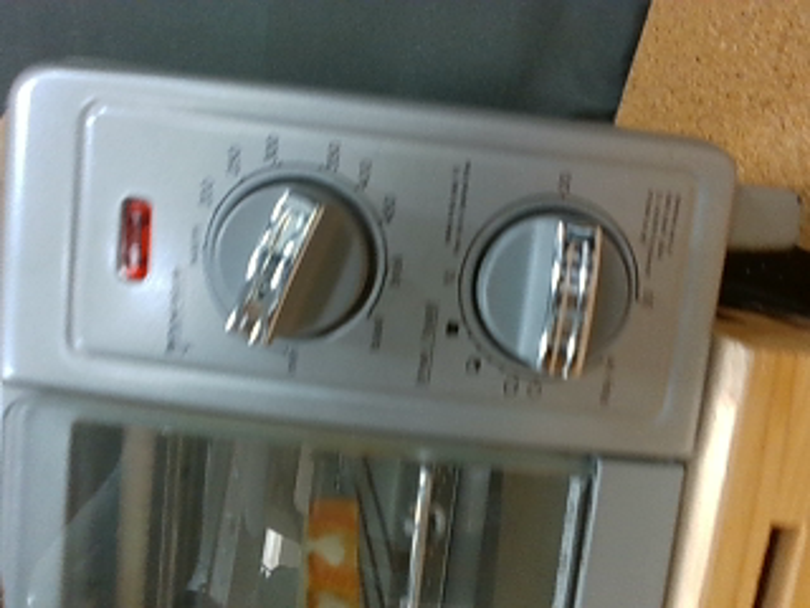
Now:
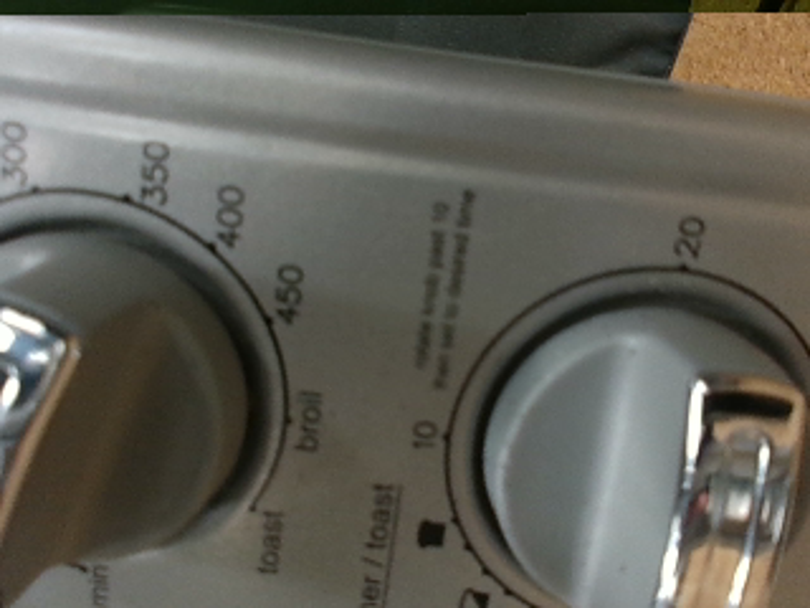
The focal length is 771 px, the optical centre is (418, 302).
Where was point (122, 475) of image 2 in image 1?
[319, 283]
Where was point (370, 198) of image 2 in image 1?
[425, 166]
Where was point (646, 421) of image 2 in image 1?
[545, 252]
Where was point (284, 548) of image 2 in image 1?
[382, 337]
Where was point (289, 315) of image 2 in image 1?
[388, 219]
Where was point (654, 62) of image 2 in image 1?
hidden
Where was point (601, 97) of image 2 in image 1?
[524, 123]
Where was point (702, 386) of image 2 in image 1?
[562, 226]
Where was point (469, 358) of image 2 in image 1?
[469, 240]
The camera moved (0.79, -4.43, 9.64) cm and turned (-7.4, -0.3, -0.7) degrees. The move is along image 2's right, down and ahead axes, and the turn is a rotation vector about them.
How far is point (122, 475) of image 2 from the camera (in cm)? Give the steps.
In image 1: (319, 283)
Lens distortion: small
Without the rotation = (319, 283) rotated by (7.4, 0.3, 0.7) degrees = (323, 181)
Disparity in y = 181 − 475 = -294 px
Pixels from centre = 181 − 302 = -121 px
Depth = (focal length × move down − pixels from centre × move ahead) ÷ disparity = (771 × (-4.43) − (-121) × 9.64) ÷ (-294) = (-3415.53 − (-1166.44)) ÷ (-294) = -2249.09 ÷ (-294) = 7.6 cm
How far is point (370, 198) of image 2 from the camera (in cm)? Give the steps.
In image 1: (425, 166)
Lens distortion: small
Without the rotation = (425, 166) rotated by (7.4, 0.3, 0.7) degrees = (432, 60)
Disparity in y = 60 − 198 = -138 px
Pixels from centre = 60 − 302 = -242 px
Depth = (focal length × move down − pixels from centre × move ahead) ÷ disparity = (771 × (-4.43) − (-242) × 9.64) ÷ (-138) = (-3415.53 − (-2332.88)) ÷ (-138) = -1082.65 ÷ (-138) = 7.8 cm
